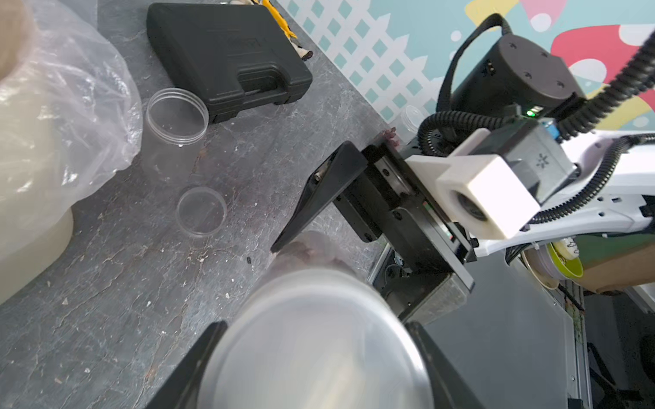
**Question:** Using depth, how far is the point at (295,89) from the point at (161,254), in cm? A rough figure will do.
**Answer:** About 34 cm apart.

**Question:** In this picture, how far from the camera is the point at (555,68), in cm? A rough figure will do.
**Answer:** I'd estimate 19 cm.

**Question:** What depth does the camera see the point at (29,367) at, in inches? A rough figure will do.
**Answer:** 11 in, roughly.

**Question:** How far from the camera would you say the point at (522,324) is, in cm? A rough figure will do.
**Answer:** Maybe 69 cm.

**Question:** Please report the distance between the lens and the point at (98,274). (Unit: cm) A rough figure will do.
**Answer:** I'd estimate 32 cm.

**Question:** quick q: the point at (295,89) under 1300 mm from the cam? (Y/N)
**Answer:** Y

